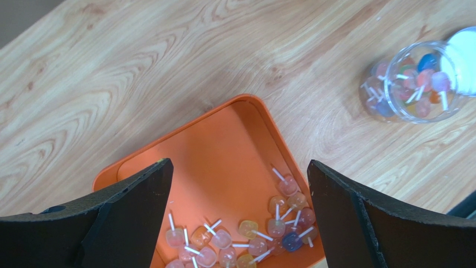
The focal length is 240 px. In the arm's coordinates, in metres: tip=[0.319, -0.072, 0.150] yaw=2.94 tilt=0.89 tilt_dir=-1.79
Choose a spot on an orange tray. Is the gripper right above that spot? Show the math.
Orange tray: at (225, 149)
Where the gripper would land: (238, 154)
Gap right in the image ≈ -0.015 m
Gap up in the image ≈ 0.005 m
Image right, in the arm's axes = (cos(yaw), sin(yaw)) = (cos(2.94), sin(2.94)) = (-0.980, 0.200)
Image up, in the arm's axes = (-sin(yaw), cos(yaw)) = (-0.200, -0.980)
Move = gap right × image right + gap up × image up = -0.015 × (-0.980, 0.200) + 0.005 × (-0.200, -0.980) = (0.014, -0.008) m
Target = tip + move = (0.319, -0.072) + (0.014, -0.008) = (0.333, -0.080) m
Length of the move = √(0.014² + (-0.008)²) = 0.016 m
Lined up (within 0.02 m)? 0.016 < 0.02, so yes
